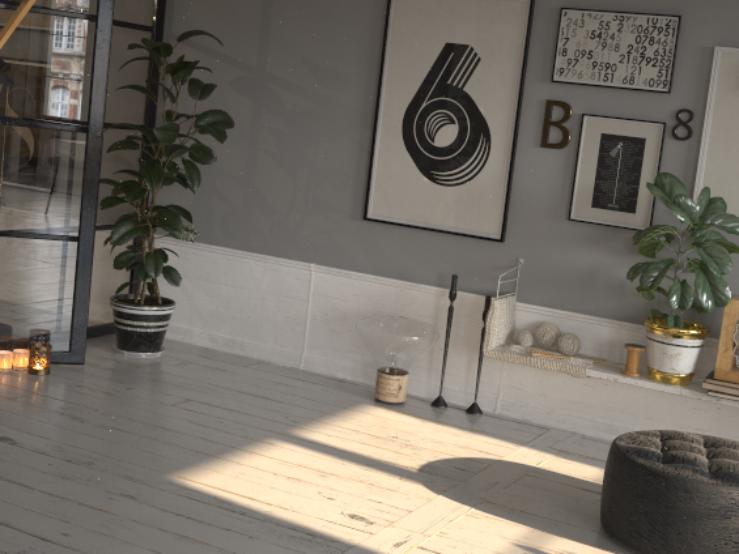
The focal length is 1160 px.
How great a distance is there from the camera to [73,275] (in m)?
5.92

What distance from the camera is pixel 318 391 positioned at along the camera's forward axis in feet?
19.8

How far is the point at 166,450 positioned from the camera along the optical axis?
480 centimetres

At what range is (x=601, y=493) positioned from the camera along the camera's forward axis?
4.84 metres

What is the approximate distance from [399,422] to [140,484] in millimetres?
1591

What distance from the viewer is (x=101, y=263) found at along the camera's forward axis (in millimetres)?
6670

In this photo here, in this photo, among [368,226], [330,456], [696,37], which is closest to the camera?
[330,456]

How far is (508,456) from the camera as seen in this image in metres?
5.22

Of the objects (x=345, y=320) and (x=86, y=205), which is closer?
(x=86, y=205)

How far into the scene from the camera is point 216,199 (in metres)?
6.70

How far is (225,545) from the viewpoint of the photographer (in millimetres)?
3859

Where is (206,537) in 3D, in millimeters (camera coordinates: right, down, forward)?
(-545, 872, 3906)

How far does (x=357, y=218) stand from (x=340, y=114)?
576 mm

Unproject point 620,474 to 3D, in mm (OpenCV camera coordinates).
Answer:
(918, 723, 4212)

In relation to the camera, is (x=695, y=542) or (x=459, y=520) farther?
(x=459, y=520)

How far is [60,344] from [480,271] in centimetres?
218

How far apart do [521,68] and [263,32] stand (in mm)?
1565

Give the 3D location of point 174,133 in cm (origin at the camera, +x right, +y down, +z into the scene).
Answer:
(-100, -73, 595)

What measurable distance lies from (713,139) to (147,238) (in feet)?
10.2

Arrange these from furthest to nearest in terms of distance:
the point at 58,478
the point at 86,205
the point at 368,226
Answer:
1. the point at 368,226
2. the point at 86,205
3. the point at 58,478

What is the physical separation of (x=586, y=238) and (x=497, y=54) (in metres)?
1.03

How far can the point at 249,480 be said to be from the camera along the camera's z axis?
14.9 feet

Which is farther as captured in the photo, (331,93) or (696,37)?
(331,93)
